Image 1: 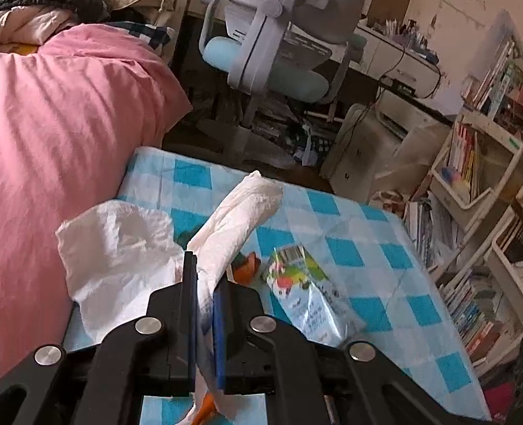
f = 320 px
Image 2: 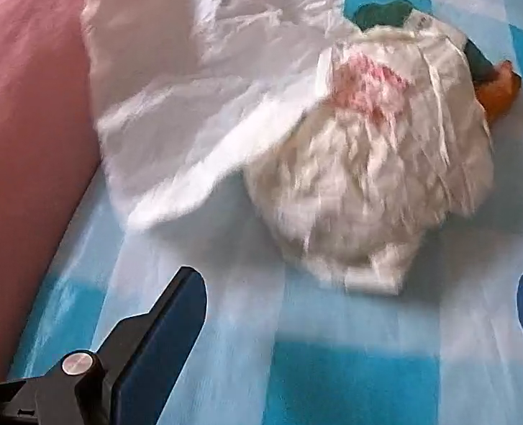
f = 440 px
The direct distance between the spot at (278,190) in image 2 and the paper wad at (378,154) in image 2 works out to 3.4 centimeters.
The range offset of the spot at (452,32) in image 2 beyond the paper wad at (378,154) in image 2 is 5.2 centimeters.
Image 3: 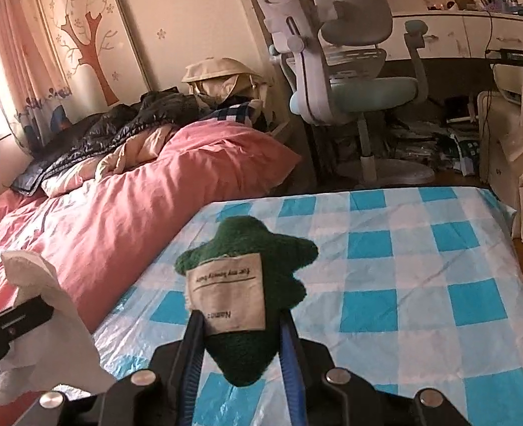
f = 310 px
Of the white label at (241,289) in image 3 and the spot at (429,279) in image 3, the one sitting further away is the spot at (429,279) in image 3.
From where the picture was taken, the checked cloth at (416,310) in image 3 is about 25.6 centimeters away.
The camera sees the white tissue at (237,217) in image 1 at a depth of 13.0 centimeters.
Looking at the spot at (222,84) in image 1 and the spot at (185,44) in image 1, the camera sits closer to the spot at (185,44) in image 1.
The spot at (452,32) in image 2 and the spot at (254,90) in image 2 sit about 10.2 centimeters from each other.
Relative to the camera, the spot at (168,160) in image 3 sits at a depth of 74.9 centimeters.
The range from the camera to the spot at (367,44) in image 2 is 15.7 centimeters.
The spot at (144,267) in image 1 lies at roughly 28.7 centimeters from the camera.
